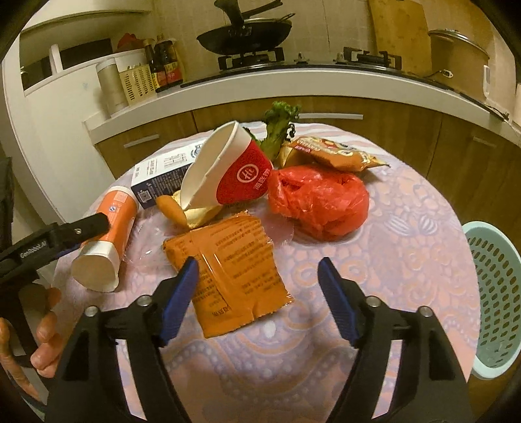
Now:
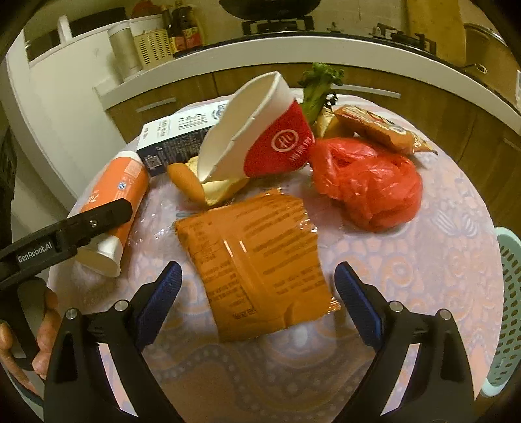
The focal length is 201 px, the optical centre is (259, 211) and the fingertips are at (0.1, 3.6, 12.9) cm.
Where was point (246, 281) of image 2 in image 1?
[220, 285]
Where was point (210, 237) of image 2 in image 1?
[191, 251]
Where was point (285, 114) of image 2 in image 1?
[245, 153]
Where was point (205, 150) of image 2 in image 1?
[185, 184]
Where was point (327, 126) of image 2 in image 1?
[287, 156]
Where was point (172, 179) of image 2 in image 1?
[160, 209]
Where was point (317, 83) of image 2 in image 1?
[277, 120]
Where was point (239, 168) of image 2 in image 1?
[213, 197]
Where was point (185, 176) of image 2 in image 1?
[171, 206]
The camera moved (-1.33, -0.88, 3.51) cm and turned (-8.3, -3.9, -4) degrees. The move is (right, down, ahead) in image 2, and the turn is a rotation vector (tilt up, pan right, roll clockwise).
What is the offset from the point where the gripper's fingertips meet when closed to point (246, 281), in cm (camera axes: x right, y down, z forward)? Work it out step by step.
Same point in image 1: (220, 285)
Lens distortion: small
Corrected for the turn = (220, 285) rotated by (8.3, 3.9, 4) degrees = (232, 251)
Disparity in y = 251 - 281 = -30 px
Pixels from centre = 251 - 211 = 40 px
Depth = (focal length · move down - pixels from centre · move ahead) / disparity = (201 · (-0.88) - 40 · 3.51) / (-30) = (-176.88 - 140.4) / (-30) = -317.28 / (-30) = 10.6 cm
Right of the camera ≈ -0.8 cm
Down from the camera ≈ 3.9 cm
From the fingertips = (right, down, depth) - fingertips = (-0.8, 3.9, 10.6) - (0.1, 3.6, 12.9) = (-0.9, 0.3, -2.3) cm
Between the fingers? yes
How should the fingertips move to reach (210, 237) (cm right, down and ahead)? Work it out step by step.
Same point in image 1: (191, 251)
Lens distortion: too large to triangulate
Depth ≈ 11.0 cm
Right of the camera = (x - centre x) · depth / focal length = (210 - 259) · 11.0 / 201 = -2.7 cm
Down from the camera = (y - centre y) · depth / focal length = (237 - 211) · 11.0 / 201 = 1.4 cm
From the fingertips = (right, down, depth) - fingertips = (-2.7, 1.4, 11.0) - (0.1, 3.6, 12.9) = (-2.8, -2.2, -1.9) cm
Between the fingers? no
